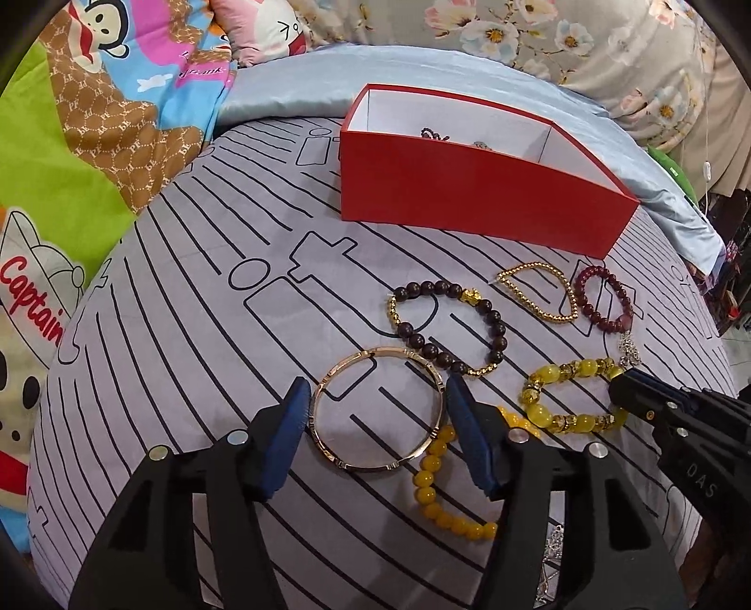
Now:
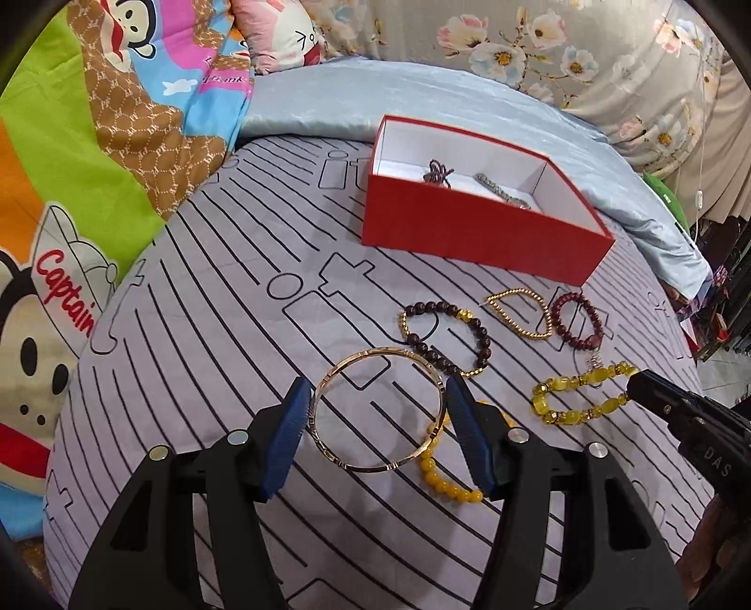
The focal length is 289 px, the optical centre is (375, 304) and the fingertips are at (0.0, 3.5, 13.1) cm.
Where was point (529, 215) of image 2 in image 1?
[541, 170]
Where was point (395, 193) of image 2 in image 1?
[375, 151]
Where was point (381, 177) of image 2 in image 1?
[357, 133]
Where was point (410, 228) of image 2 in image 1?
[400, 197]
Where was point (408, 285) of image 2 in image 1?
[398, 263]
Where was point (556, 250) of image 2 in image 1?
[575, 215]
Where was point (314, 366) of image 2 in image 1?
[276, 368]
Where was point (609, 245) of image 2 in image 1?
[632, 208]
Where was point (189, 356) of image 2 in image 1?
[143, 363]
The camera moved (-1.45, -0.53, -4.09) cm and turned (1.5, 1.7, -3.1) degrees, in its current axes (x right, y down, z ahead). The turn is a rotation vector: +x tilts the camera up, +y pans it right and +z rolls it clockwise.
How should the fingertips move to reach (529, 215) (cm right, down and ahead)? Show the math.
In image 1: (541, 170)
Lens distortion: too large to triangulate
Depth by eye ≈ 18.8 cm
Right of the camera ≈ 11.6 cm
Down from the camera ≈ -6.7 cm
From the fingertips = (right, down, depth) - fingertips = (11.6, -6.7, 18.8) - (0.0, 3.5, 13.1) = (11.6, -10.2, 5.7) cm
Between the fingers? no
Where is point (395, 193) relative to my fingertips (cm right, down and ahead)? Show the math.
In image 1: (375, 151)
Lens distortion: too large to triangulate
Depth by eye ≈ 19.3 cm
Right of the camera ≈ 1.4 cm
Down from the camera ≈ -7.9 cm
From the fingertips = (right, down, depth) - fingertips = (1.4, -7.9, 19.3) - (0.0, 3.5, 13.1) = (1.4, -11.4, 6.2) cm
Between the fingers? no
